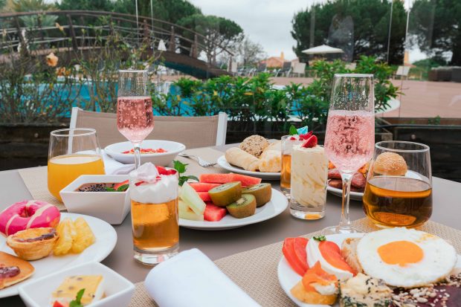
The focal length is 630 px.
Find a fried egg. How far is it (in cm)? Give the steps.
Location: (405, 256)
Edge pixels: (357, 252), (456, 262)
Size in pixels = √((456 − 357)² + (262 − 252)²) = 100 px
True size ≈ 11.9 cm
Depth = focal length × true size / size in pixels = 630 × 11.9 / 100 = 75.0 cm
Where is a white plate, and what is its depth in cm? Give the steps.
Location: (236, 223)
Edge pixels: (180, 225), (287, 204)
Size in pixels = √((287 − 180)² + (225 − 204)²) = 109 px
True size ≈ 16.3 cm
Depth = focal length × true size / size in pixels = 630 × 16.3 / 109 = 94.2 cm
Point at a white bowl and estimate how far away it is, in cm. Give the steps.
Location: (146, 157)
Edge pixels: (105, 152), (185, 149)
Size in pixels = √((185 − 105)² + (152 − 149)²) = 80 px
True size ≈ 16.4 cm
Depth = focal length × true size / size in pixels = 630 × 16.4 / 80 = 129.2 cm
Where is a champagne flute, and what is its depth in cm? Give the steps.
Location: (350, 134)
Edge pixels: (341, 233), (355, 73)
Size in pixels = √((355 − 341)² + (233 − 73)²) = 161 px
True size ≈ 23.4 cm
Depth = focal length × true size / size in pixels = 630 × 23.4 / 161 = 91.6 cm
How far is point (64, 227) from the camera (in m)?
0.835
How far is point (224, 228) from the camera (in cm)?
91.2
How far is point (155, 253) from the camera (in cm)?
83.0
